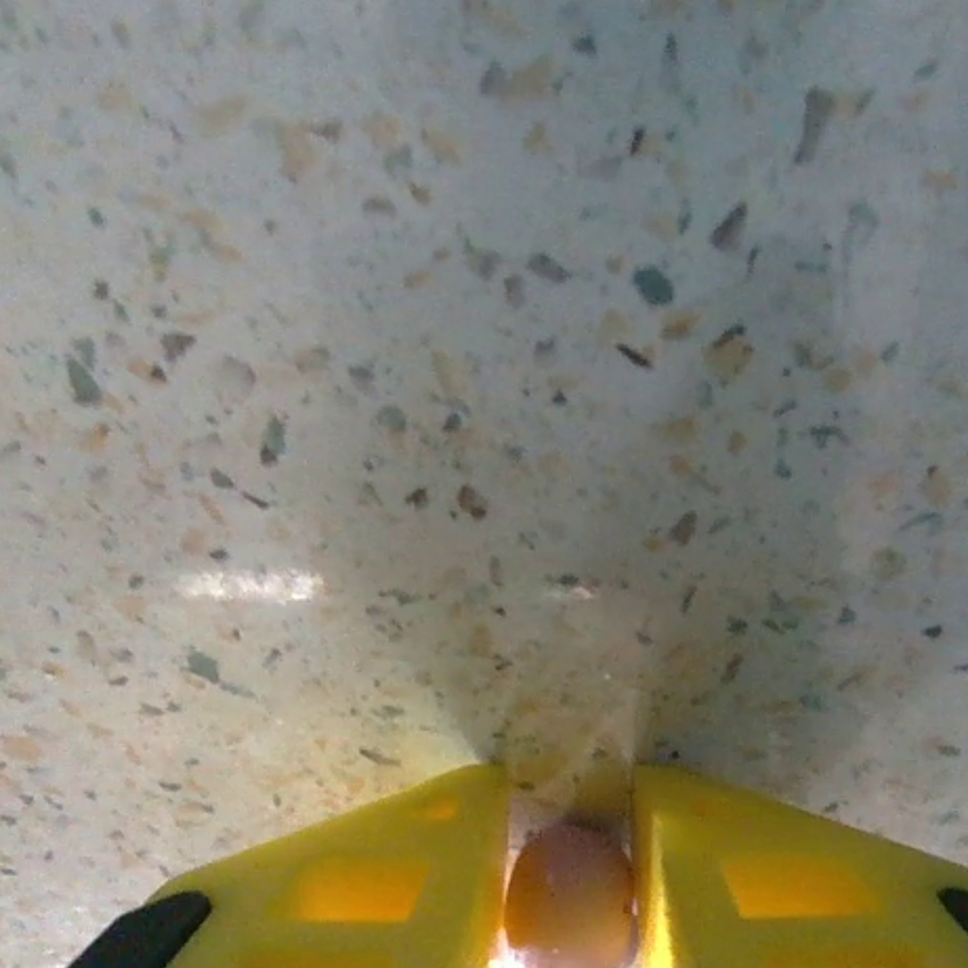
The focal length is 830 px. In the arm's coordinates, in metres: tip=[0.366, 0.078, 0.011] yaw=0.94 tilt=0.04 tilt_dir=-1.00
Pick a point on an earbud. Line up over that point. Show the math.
Earbud: at (570, 897)
Going straight down, the gripper lands at: (569, 807)
Gap right in the picture ≈ 0.000 m
Gap up in the picture ≈ -0.005 m
Picture right, in the arm's axes = (cos(yaw), sin(yaw)) = (cos(0.94), sin(0.94)) = (0.590, 0.808)
Picture up, in the arm's axes = (-sin(yaw), cos(yaw)) = (-0.808, 0.590)
Move = gap right · picture right + gap up · picture up = 0.000 · (0.590, 0.808) + (-0.005) · (-0.808, 0.590) = (0.004, -0.003) m
New position = tip + move = (0.366, 0.078) + (0.004, -0.003) = (0.370, 0.075) m
Length of the move = √(0.004² + (-0.003)²) = 0.005 m
Lined up before the move (within 0.02 m)? 0.005 < 0.02, so yes
